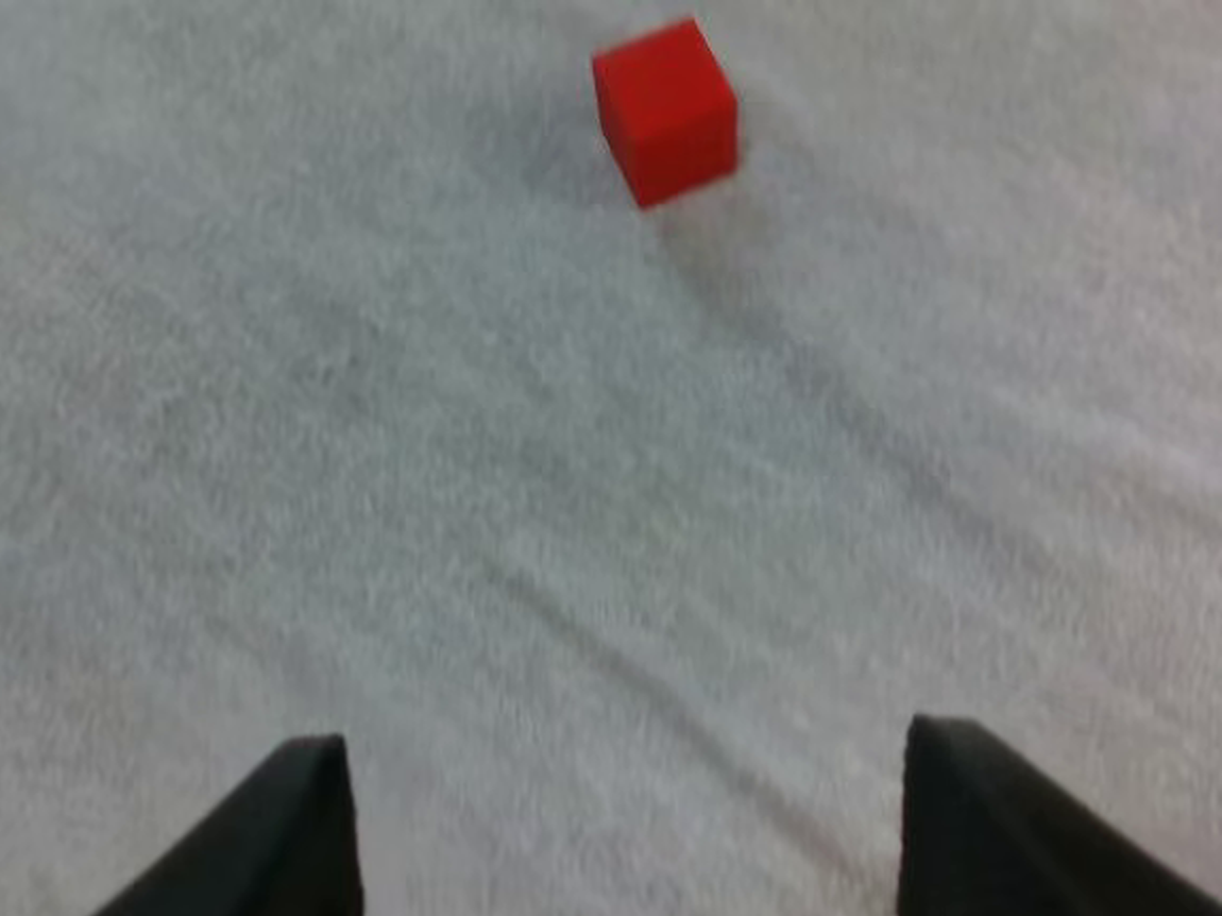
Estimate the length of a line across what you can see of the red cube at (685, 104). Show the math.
True size ~ 4.7 cm
Opposite edges: (606, 138), (730, 86)
Size in the image = sqrt((730 - 606)**2 + (138 - 86)**2) = 134 px
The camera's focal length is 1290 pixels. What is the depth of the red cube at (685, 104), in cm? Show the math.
Distance = focal length * true size / size in the image = 1290 * 4.7 / 134 = 45.2 cm
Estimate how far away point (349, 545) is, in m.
0.431
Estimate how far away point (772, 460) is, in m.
0.430
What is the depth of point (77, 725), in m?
0.417
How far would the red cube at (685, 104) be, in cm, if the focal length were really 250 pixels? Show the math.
Distance = focal length * true size / size in the image = 250 * 4.7 / 134 = 8.8 cm
